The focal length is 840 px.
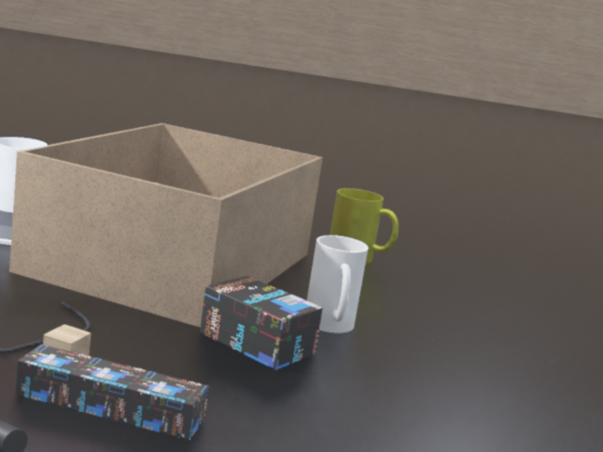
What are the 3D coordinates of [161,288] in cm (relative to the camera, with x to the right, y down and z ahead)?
(-18.0, 8.0, 108.0)

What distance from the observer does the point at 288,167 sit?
55.57 inches

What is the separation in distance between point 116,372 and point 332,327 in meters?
0.362

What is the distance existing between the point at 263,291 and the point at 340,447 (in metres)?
0.268

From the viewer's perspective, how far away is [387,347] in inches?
43.45

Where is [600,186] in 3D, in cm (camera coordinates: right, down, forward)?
(89.0, -11.6, 253.0)

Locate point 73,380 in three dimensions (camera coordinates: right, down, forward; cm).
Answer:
(-22.2, 15.1, 82.1)

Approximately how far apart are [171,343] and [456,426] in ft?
1.137

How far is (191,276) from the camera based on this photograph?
1.062 metres

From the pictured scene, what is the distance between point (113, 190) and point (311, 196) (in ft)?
1.320

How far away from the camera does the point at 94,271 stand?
3.639 ft

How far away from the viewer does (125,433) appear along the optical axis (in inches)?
31.57

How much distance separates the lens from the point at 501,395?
3.330 feet

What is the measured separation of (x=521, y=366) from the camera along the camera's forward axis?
1.108m

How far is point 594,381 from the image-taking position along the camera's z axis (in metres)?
1.097

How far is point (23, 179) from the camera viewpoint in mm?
1117

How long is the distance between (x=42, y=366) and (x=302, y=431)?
26.7 centimetres
